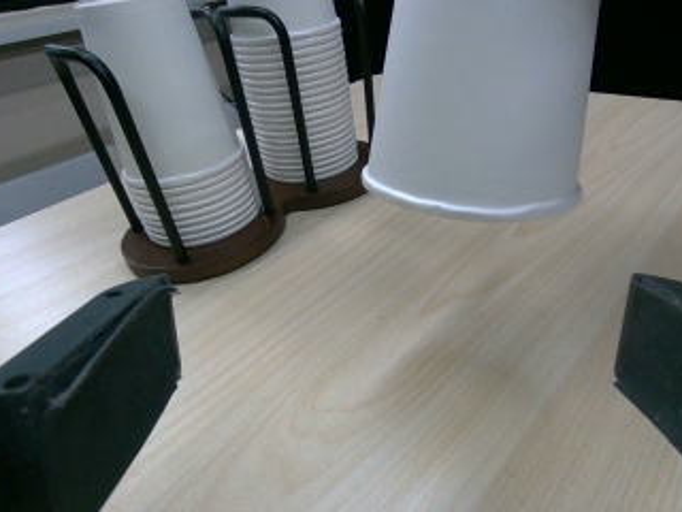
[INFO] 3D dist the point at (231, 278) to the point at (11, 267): 16.6 cm.
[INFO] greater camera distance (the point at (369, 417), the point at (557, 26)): The point at (369, 417).
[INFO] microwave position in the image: Microwave not visible.
